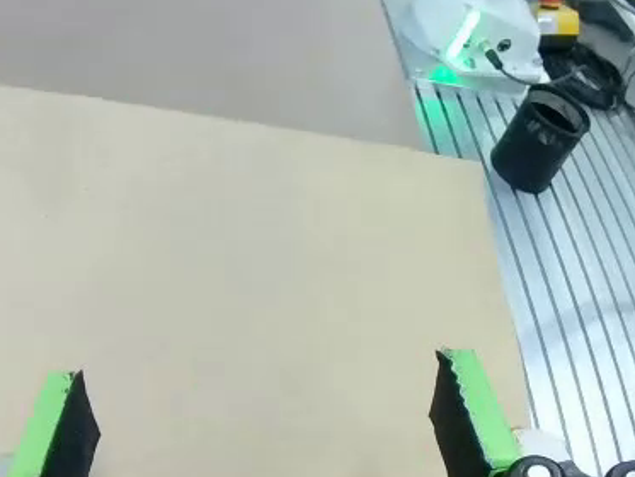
From the lens, the spot at [560, 327] is about 52.8 cm away.
In terms of distance to the camera, between the spot at [412, 239] and the spot at [240, 351] the larger belongs to the spot at [412, 239].
In terms of distance to the camera, between the spot at [571, 203] and the spot at [477, 474] the larger belongs to the spot at [571, 203].
From where the picture was taken, the spot at [51, 290] is about 22.9 cm away.
